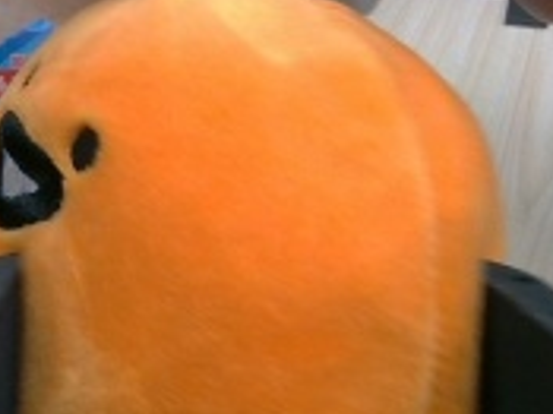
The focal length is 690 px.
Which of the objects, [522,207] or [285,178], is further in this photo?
[522,207]

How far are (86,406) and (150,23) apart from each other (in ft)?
0.151

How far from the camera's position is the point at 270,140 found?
0.260 ft

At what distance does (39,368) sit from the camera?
7.9 centimetres

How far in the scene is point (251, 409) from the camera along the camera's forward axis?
73mm

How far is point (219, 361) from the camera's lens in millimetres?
74

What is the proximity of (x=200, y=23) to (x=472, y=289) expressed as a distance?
4.6 cm

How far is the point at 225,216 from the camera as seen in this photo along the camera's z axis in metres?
0.076

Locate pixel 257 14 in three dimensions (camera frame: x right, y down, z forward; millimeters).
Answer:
(-3, -23, 84)

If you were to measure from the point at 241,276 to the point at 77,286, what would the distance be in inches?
0.79

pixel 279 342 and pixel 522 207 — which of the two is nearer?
pixel 279 342

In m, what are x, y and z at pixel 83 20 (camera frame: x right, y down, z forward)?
(-0.030, -0.029, 0.106)

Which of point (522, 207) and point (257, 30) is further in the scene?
point (522, 207)

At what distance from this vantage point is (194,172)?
77mm

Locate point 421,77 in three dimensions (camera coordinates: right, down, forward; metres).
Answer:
(0.018, -0.017, 0.094)

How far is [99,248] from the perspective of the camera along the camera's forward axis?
0.256 feet

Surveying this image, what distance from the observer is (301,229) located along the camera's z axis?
0.252 feet

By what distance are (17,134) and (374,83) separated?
45 mm

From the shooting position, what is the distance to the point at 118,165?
79 mm

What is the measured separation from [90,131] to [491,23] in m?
0.352
